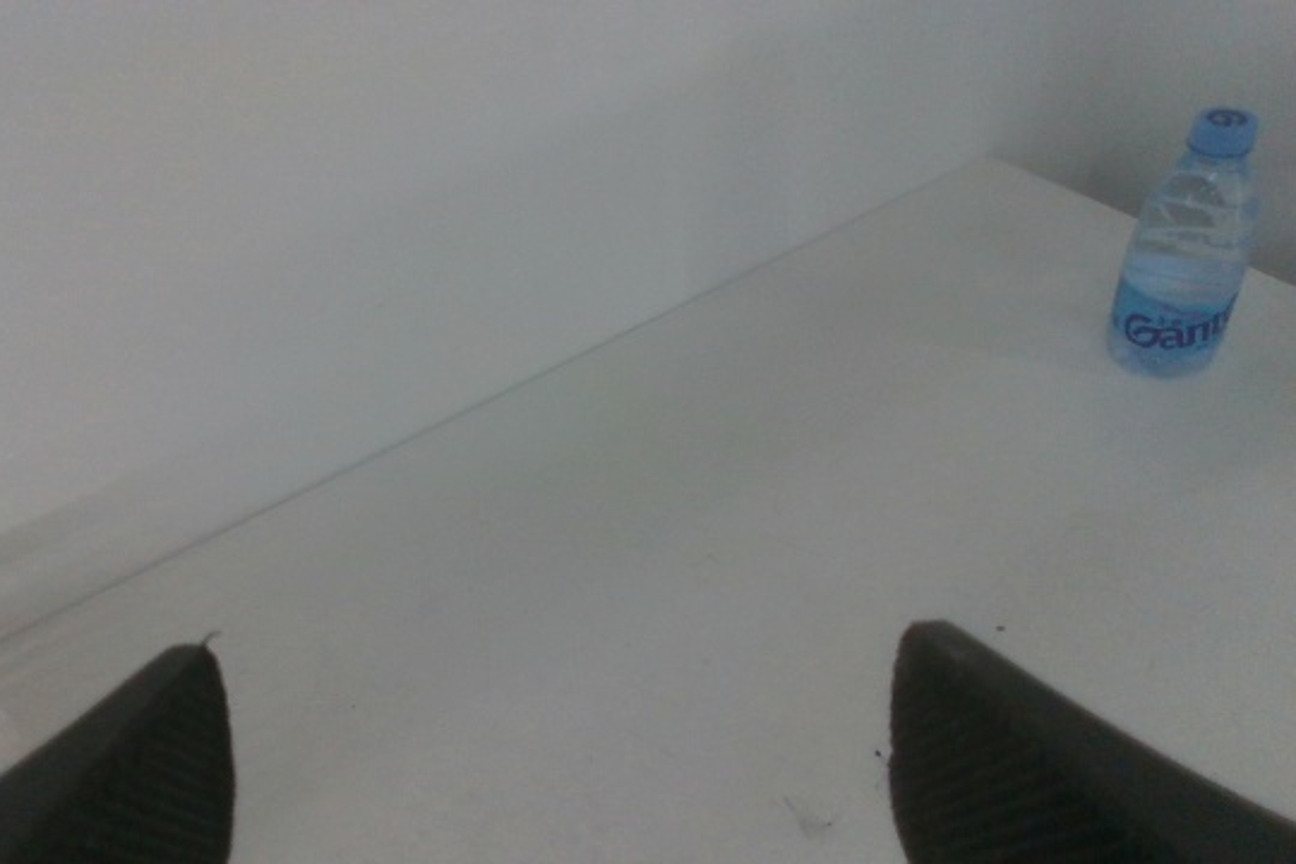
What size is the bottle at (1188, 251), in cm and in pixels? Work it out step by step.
Actual size ≈ 16.4 cm
Endpoints: (1151, 376), (1231, 109)
Size in the image = √((1231 − 1151)² + (376 − 109)²) = 279 px
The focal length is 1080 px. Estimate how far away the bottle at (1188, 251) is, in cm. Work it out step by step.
Distance from the camera = focal length × actual size ÷ size in the image = 1080 × 16.4 ÷ 279 = 63.5 cm
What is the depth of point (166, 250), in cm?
58.0
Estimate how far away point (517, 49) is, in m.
0.621
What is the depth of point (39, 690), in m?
0.629
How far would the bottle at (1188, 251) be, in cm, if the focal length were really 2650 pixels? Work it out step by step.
Distance from the camera = focal length × actual size ÷ size in the image = 2650 × 16.4 ÷ 279 = 155.8 cm
